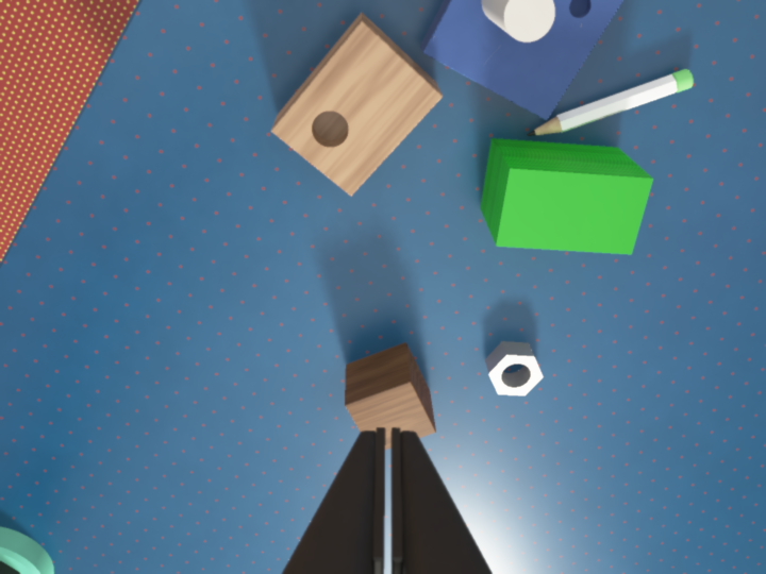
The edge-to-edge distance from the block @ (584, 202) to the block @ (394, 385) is 10.6 centimetres.
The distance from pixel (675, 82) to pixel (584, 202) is 8.8 centimetres.
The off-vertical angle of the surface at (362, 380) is 0 degrees.
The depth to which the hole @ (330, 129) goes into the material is 1.3 centimetres.
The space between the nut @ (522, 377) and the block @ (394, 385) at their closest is 4.4 centimetres.
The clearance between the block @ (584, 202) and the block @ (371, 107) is 4.6 centimetres.
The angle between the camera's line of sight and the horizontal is 61 degrees.
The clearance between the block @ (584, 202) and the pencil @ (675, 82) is 0.4 centimetres.
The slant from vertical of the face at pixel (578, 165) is 0 degrees.
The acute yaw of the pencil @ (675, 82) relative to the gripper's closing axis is 20 degrees.
